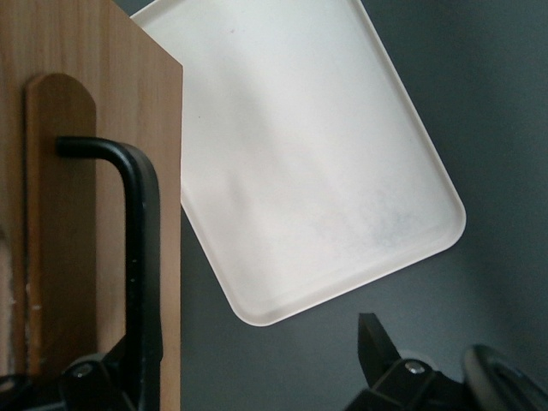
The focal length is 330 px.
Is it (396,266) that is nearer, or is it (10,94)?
(10,94)

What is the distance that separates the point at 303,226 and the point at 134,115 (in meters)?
0.23

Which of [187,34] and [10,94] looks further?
[187,34]

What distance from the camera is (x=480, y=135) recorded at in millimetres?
330

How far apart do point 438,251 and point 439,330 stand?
87mm

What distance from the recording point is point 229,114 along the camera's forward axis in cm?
36.7

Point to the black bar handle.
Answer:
[141, 257]

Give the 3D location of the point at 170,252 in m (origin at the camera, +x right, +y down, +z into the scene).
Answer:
(-0.065, 0.028, 0.201)

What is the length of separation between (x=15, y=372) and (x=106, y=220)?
6.2 centimetres

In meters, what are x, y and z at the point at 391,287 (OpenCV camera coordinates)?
(0.122, 0.088, 0.353)

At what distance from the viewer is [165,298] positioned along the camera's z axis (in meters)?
0.19

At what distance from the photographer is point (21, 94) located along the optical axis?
0.11 meters

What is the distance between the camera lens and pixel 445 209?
33.8 centimetres

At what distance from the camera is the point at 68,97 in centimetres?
12.1

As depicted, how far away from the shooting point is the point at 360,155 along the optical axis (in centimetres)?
34.8

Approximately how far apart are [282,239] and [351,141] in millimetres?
129

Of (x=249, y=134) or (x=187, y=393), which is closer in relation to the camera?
(x=249, y=134)

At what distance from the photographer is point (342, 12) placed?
1.123 feet
